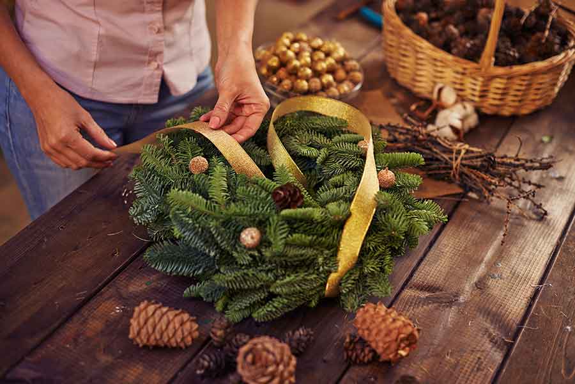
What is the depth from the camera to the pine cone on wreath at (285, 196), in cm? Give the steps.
Edge pixels: (272, 195), (303, 195)
True span across the view ≈ 4.6 cm
Apparent span = 303 − 272 = 31 px
Focal length ≈ 550 px
Depth = focal length × true span ÷ apparent span = 550 × 4.6 ÷ 31 = 81.6 cm
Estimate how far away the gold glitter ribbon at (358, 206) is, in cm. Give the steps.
Edge pixels: (287, 98), (354, 264)
True span across the view ≈ 28.0 cm
Apparent span = √((354 − 287)² + (264 − 98)²) = 179 px
Depth = focal length × true span ÷ apparent span = 550 × 28.0 ÷ 179 = 86.0 cm
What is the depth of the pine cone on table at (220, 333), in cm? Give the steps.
Edge pixels: (219, 316), (219, 346)
True span across the view ≈ 4.3 cm
Apparent span = 346 − 316 = 30 px
Depth = focal length × true span ÷ apparent span = 550 × 4.3 ÷ 30 = 78.8 cm
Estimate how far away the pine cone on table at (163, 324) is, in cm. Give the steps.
Edge pixels: (128, 325), (199, 328)
True span across the view ≈ 9.8 cm
Apparent span = √((199 − 128)² + (328 − 325)²) = 71 px
Depth = focal length × true span ÷ apparent span = 550 × 9.8 ÷ 71 = 75.9 cm
